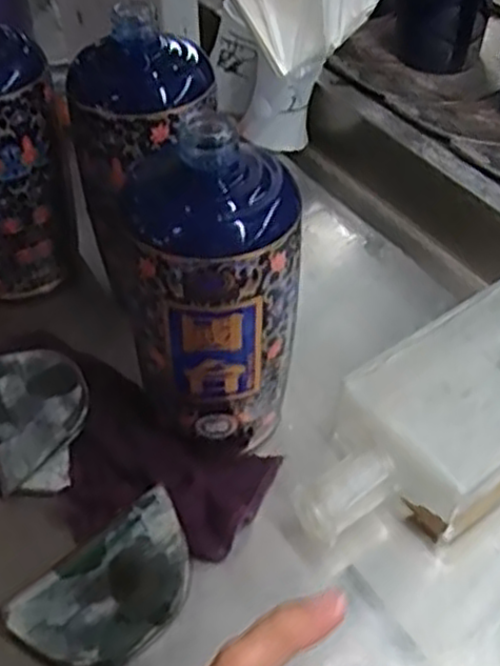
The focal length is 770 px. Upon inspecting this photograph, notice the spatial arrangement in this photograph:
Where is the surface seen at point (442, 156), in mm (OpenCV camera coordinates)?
(145, -133, 563)

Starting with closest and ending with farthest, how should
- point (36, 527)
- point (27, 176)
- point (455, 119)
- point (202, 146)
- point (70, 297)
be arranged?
point (202, 146) < point (36, 527) < point (27, 176) < point (70, 297) < point (455, 119)

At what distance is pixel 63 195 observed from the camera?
482mm

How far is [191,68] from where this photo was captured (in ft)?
1.36

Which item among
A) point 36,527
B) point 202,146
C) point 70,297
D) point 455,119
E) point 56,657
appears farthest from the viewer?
point 455,119

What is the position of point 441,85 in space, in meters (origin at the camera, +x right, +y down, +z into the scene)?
(0.164, -0.212, 0.636)

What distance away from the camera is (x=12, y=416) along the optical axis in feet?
1.44

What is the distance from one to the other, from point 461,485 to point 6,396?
0.25 metres

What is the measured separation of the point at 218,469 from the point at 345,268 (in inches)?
7.69

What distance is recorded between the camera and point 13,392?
443 mm

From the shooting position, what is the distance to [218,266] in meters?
0.32

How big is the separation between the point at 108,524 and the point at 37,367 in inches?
4.24

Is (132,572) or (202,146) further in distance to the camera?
(132,572)

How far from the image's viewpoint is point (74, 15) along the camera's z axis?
0.58m

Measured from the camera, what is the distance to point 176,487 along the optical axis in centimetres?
40.2

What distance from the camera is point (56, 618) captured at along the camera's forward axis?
0.37 metres

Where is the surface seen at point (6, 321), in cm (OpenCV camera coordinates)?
(-15.7, -0.8, 51.0)

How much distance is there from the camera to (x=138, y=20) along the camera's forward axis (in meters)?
0.39

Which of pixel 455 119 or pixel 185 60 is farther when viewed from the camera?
pixel 455 119

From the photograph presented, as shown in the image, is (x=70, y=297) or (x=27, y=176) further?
(x=70, y=297)

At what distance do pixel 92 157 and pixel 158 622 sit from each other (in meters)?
0.24

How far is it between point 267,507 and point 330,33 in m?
0.28

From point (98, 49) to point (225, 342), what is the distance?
0.19 meters
